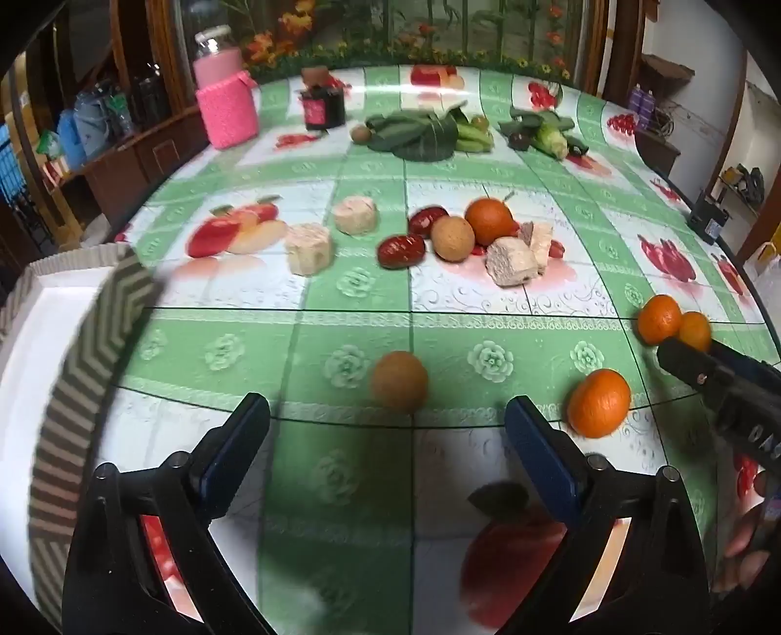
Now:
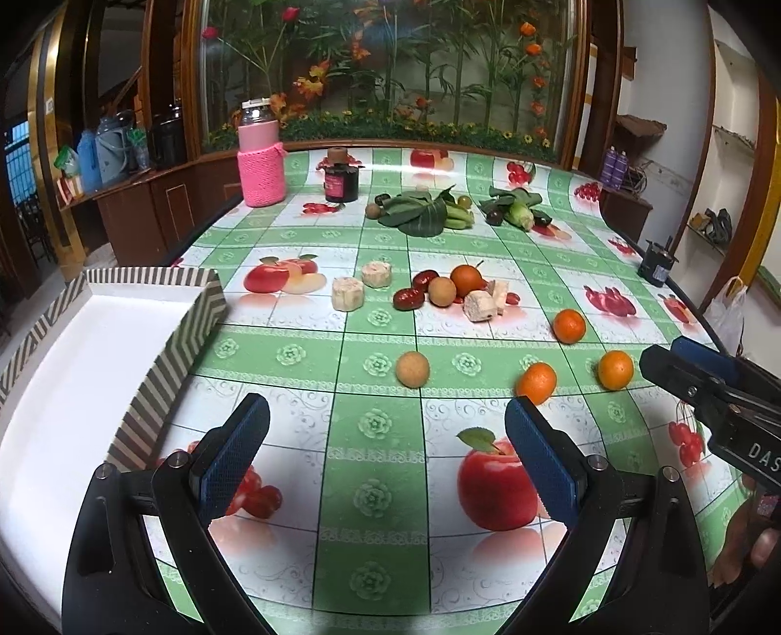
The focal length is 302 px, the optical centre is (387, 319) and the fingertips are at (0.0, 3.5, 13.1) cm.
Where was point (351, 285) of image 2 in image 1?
[311, 236]
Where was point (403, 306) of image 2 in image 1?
[392, 262]
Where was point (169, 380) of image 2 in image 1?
[87, 396]
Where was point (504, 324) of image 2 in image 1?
[547, 290]
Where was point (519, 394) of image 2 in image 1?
[572, 416]
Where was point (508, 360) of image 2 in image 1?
[554, 352]
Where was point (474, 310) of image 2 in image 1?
[504, 269]
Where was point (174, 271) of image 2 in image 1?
[96, 250]
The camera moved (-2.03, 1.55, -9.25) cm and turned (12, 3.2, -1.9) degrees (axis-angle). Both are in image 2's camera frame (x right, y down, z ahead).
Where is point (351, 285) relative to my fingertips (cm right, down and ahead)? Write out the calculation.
In image 1: (311, 236)
Lens distortion: small
Corrected for the turn = (311, 236) rotated by (-12, -3.2, 1.9) degrees = (297, 298)
Parallax in x = 297 - 351 = -54 px
Pixels from centre = 297 - 387 = -90 px
Depth = (focal length × move right - pixels from centre × move ahead) / parallax = (302 × (-2.03) - (-90) × (-9.25)) / (-54) = (-613.06 - 832.5) / (-54) = -1445.56 / (-54) = 26.8 cm
Right of the camera = (x - centre x) × depth / focal length = (351 - 387) × 26.8 / 302 = -3.2 cm
Down from the camera = (y - centre y) × depth / focal length = (285 - 319) × 26.8 / 302 = -3.0 cm
Offset = (right, down, depth) - fingertips = (-3.2, -3.0, 26.8) - (0.0, 3.5, 13.1) = (-3.2, -6.5, 13.7) cm
Between the fingers? no
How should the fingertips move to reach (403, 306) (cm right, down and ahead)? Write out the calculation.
In image 1: (392, 262)
Lens distortion: small
Corrected for the turn = (392, 262) rotated by (-12, -3.2, 1.9) degrees = (376, 326)
Parallax in x = 376 - 403 = -27 px
Pixels from centre = 376 - 387 = -11 px
Depth = (focal length × move right - pixels from centre × move ahead) / parallax = (302 × (-2.03) - (-11) × (-9.25)) / (-27) = (-613.06 - 101.75) / (-27) = -714.81 / (-27) = 26.5 cm
Right of the camera = (x - centre x) × depth / focal length = (403 - 387) × 26.5 / 302 = 1.4 cm
Down from the camera = (y - centre y) × depth / focal length = (306 - 319) × 26.5 / 302 = -1.1 cm
Offset = (right, down, depth) - fingertips = (1.4, -1.1, 26.5) - (0.0, 3.5, 13.1) = (1.4, -4.6, 13.4) cm
Between the fingers? no
